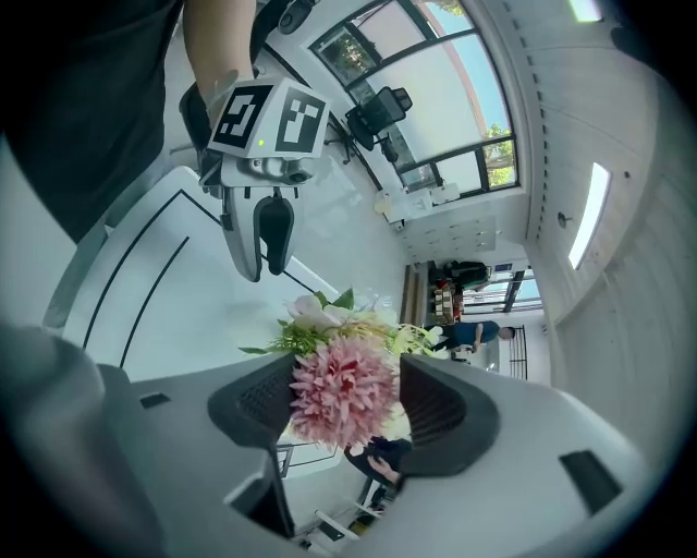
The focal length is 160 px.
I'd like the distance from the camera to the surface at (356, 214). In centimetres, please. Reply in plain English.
Along the camera's viewing axis, the surface at (356, 214) is 227.0 centimetres out.
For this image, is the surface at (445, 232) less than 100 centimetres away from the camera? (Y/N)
N
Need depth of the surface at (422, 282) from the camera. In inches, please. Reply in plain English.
From the lens, the surface at (422, 282) is about 140.6 inches away.
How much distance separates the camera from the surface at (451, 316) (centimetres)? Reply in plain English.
The distance between the lens and the surface at (451, 316) is 342.2 centimetres.
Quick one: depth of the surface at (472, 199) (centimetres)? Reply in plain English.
The surface at (472, 199) sits 253.3 centimetres from the camera.
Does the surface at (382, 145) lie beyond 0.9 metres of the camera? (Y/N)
Y
